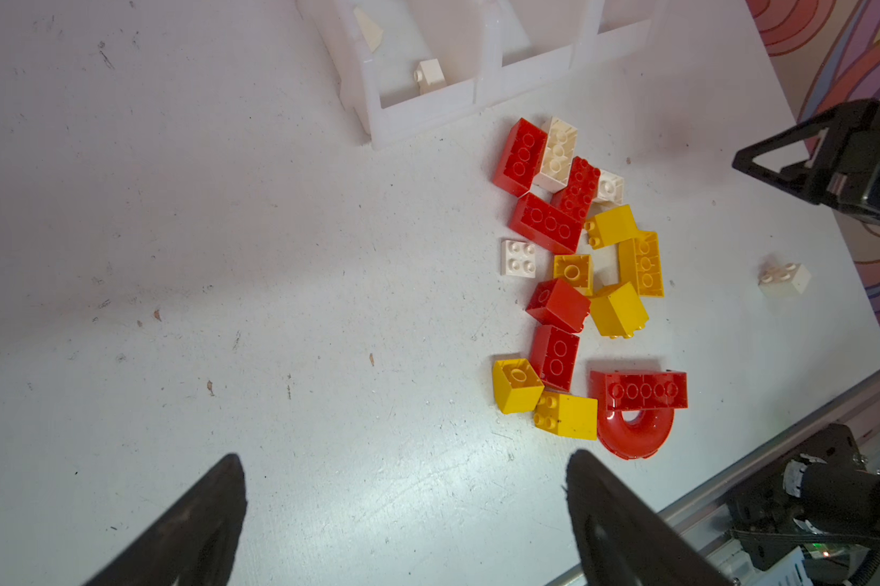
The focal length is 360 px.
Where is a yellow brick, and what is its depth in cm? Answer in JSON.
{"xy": [517, 382], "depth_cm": 30.6}
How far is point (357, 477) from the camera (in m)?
0.28
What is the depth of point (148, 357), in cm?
26.2
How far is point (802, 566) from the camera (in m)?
0.37
